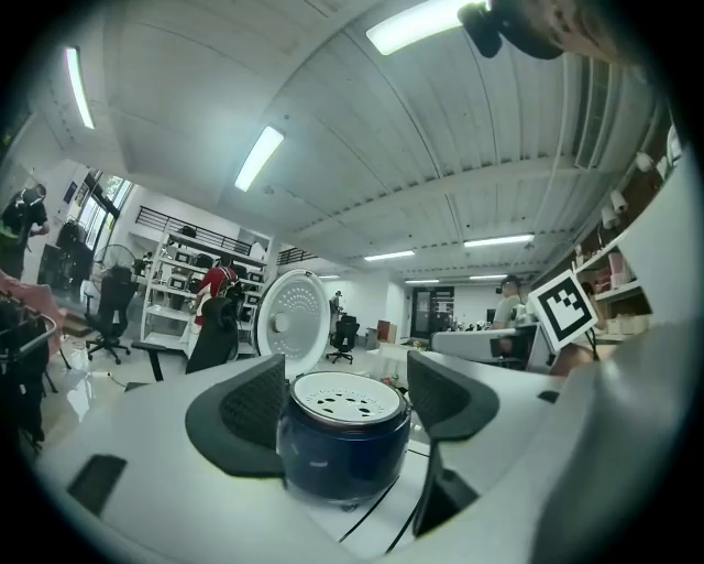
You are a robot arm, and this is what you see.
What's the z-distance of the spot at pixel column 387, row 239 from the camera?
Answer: 3778 mm
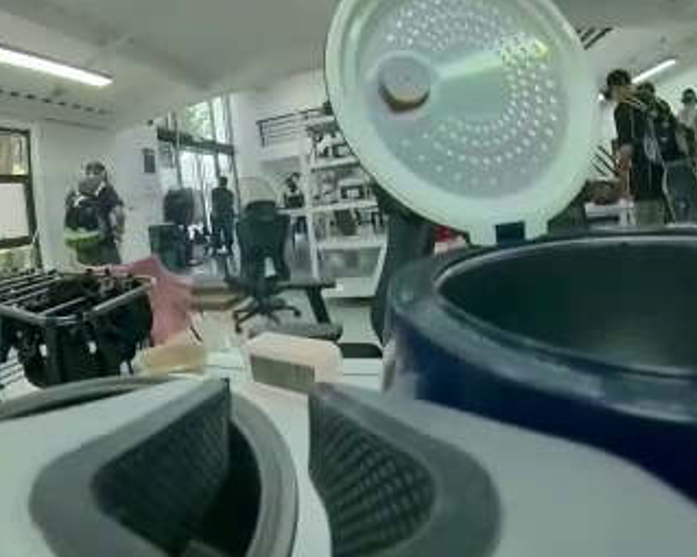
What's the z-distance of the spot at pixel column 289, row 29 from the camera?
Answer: 2653 mm
